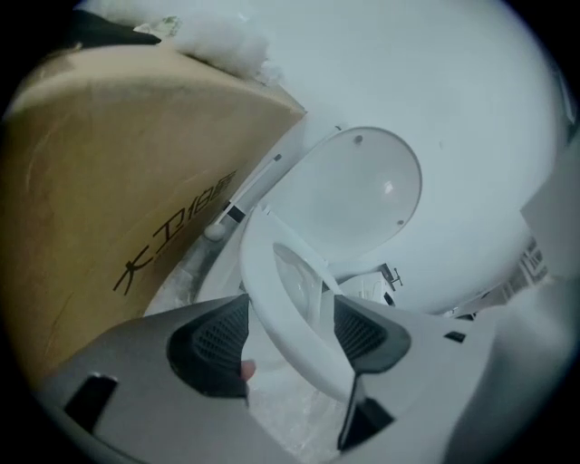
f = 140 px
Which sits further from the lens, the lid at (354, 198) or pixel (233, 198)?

Pixel (233, 198)

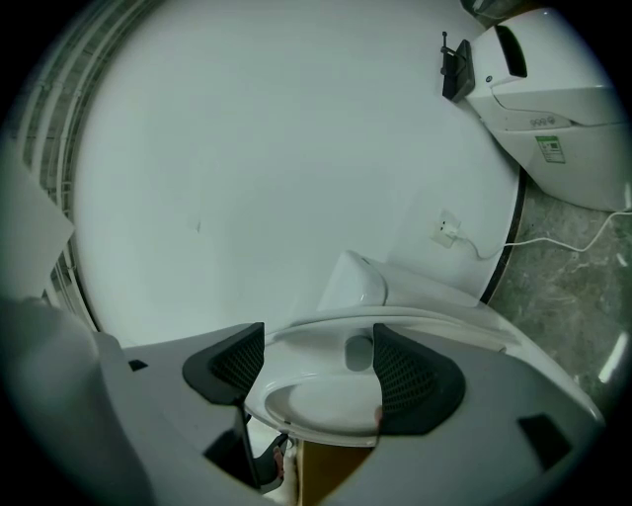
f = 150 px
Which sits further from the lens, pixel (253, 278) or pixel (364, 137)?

Pixel (253, 278)

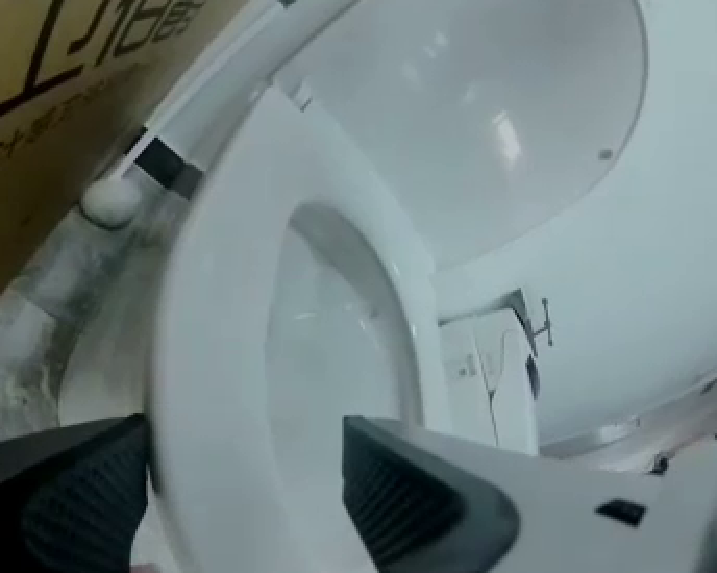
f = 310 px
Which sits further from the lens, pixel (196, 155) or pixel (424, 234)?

Pixel (196, 155)

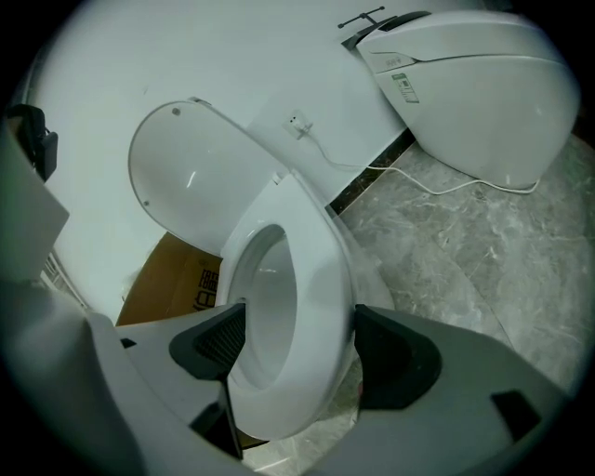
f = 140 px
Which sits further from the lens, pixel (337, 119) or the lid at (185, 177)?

Pixel (337, 119)

